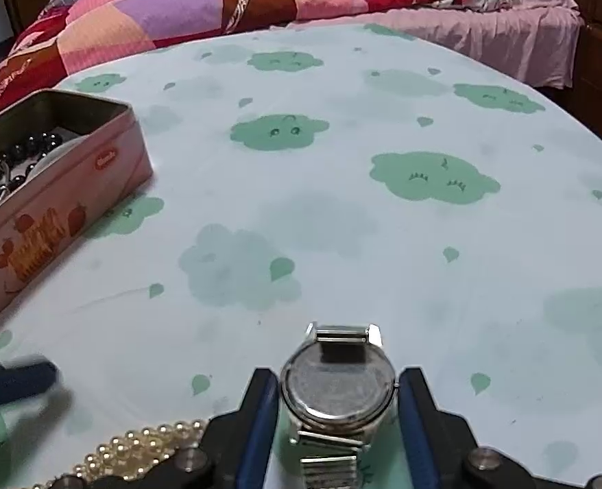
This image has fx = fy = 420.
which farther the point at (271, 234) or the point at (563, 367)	The point at (271, 234)
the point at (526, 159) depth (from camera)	8.8 inches
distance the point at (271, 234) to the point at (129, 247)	3.0 inches
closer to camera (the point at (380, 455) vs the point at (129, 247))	The point at (380, 455)
